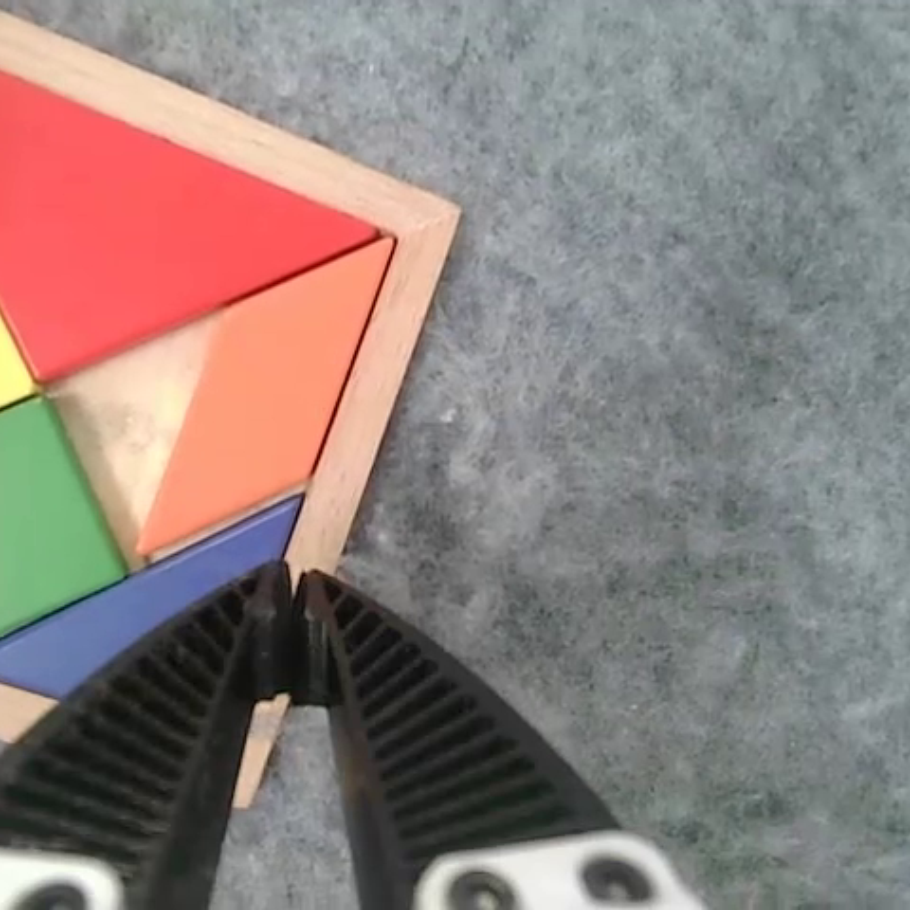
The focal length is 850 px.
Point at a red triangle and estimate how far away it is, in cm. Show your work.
Location: (101, 211)
Edges: (26, 361), (125, 123)
Apparent span = √((125 − 26)² + (361 − 123)²) = 258 px
True span ≈ 4.6 cm
Depth = focal length × true span ÷ apparent span = 850 × 4.6 ÷ 258 = 15.2 cm
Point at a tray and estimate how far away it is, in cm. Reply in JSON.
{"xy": [418, 256], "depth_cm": 16.3}
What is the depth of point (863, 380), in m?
0.188
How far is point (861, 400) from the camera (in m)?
0.188
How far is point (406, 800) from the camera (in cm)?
8.5
